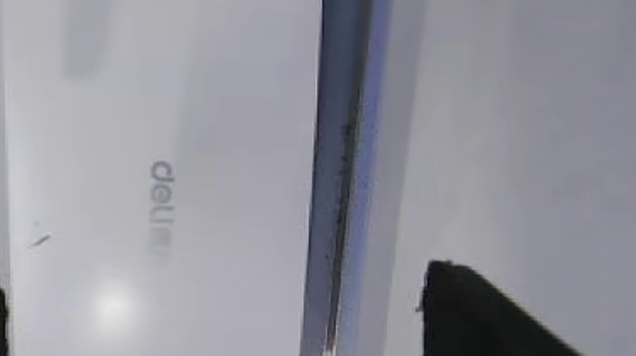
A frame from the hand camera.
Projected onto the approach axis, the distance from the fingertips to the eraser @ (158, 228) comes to 60 millimetres.
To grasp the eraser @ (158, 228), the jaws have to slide left.
